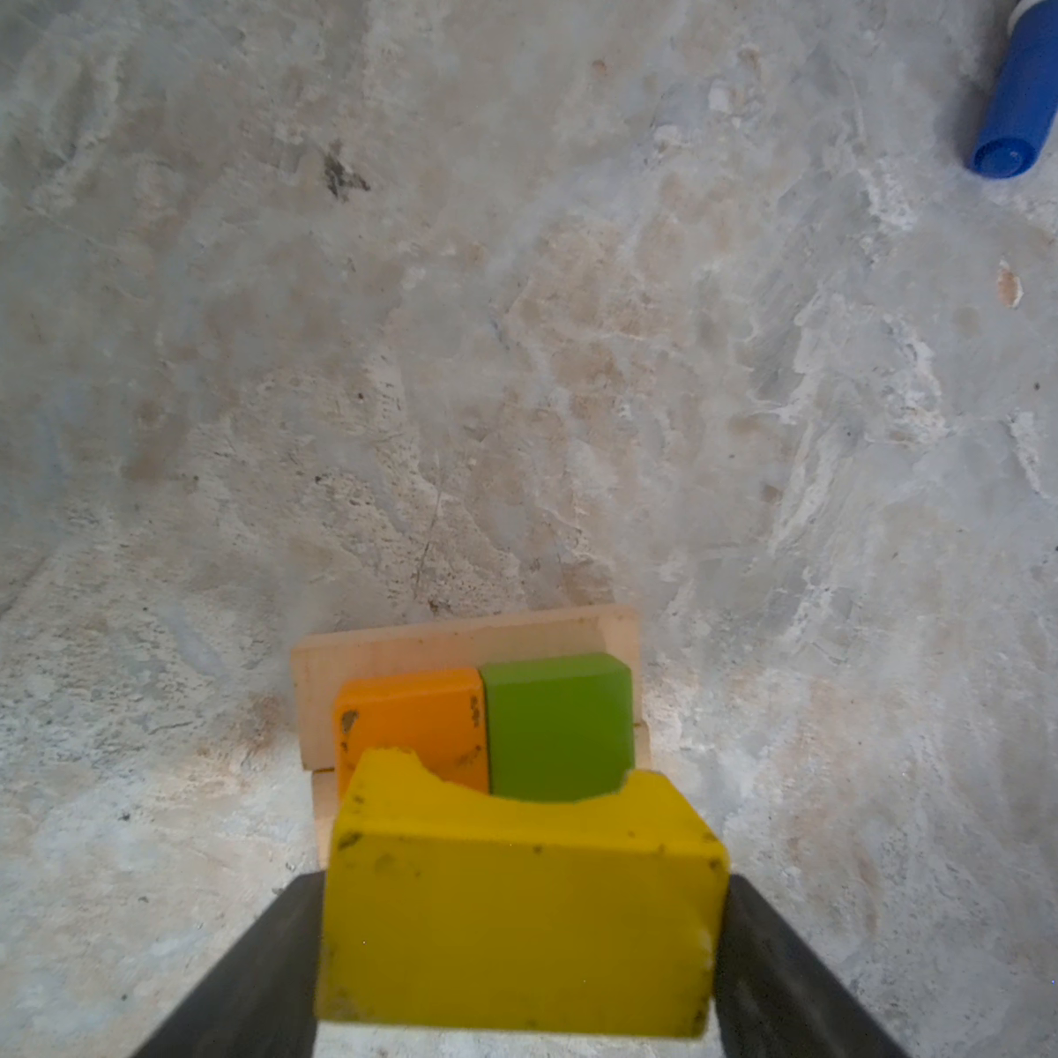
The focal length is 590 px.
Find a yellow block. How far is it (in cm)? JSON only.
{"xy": [501, 912], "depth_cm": 8.4}
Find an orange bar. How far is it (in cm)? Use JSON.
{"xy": [424, 711], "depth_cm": 11.2}
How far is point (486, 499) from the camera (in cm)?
14.0
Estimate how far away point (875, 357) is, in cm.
15.6
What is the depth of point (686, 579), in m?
0.151
